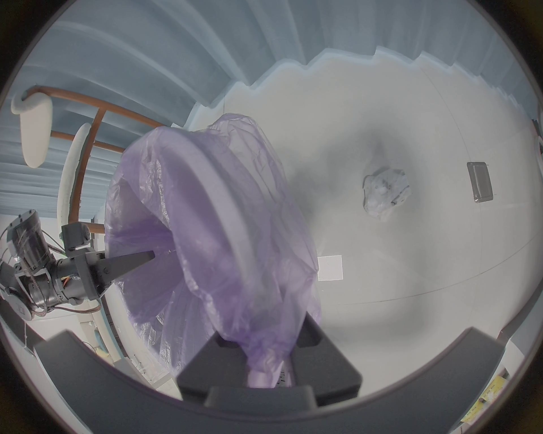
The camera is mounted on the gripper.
camera to the spot at pixel (345, 248) distance pls

The depth is 13.0 inches.

Of the two, the spot at pixel (302, 150) and the spot at pixel (364, 249), which is closest to the camera?

The spot at pixel (364, 249) is closest.

The spot at pixel (373, 223) — depth?

12.1 inches from the camera.

What's the camera depth reading for the spot at pixel (315, 201)?

The camera is 14.3 inches from the spot at pixel (315, 201).

